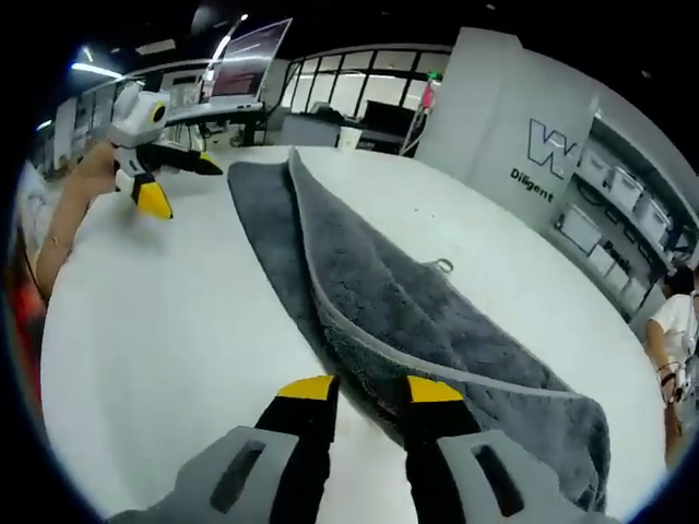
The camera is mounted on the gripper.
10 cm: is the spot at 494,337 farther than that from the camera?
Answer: Yep.
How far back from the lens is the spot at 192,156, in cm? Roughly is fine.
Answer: 24 cm.
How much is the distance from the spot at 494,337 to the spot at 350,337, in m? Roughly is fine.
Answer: 0.16 m.
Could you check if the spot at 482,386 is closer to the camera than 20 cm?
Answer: Yep.
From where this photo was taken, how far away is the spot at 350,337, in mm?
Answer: 133 mm.
